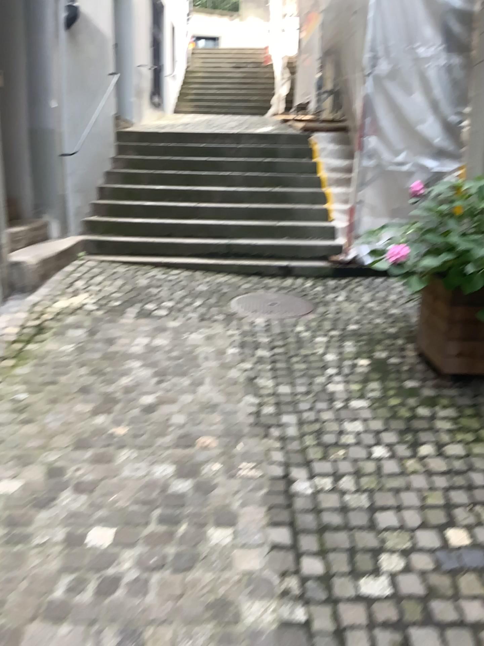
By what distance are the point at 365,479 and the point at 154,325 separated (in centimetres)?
201

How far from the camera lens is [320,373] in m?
3.22

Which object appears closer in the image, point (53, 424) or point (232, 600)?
point (232, 600)

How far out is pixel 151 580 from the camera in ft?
5.81

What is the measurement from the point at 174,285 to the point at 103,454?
2.36 metres

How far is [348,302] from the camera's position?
4.33 metres

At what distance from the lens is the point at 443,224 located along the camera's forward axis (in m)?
2.69

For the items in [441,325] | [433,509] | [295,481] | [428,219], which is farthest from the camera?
[441,325]

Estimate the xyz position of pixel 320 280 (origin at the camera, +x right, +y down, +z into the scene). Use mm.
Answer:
(718, -324, 4891)

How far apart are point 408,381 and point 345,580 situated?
1477 millimetres

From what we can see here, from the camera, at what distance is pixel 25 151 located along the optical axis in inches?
148

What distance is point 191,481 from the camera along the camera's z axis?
223 cm

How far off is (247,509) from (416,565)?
0.64 m

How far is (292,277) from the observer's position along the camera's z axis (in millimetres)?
4953

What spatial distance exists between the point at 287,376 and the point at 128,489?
1296mm

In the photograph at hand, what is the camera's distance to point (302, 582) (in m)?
1.79

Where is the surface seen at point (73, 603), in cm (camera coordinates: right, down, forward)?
(-52, 88, 166)

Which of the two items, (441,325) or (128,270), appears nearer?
(441,325)

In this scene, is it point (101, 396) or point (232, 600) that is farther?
point (101, 396)

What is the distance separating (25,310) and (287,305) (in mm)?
1971

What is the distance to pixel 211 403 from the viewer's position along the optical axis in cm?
286

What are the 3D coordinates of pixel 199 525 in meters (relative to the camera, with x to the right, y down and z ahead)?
(-0.16, 0.78, 2.01)

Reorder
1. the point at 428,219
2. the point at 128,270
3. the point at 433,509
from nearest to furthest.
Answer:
the point at 433,509 < the point at 428,219 < the point at 128,270
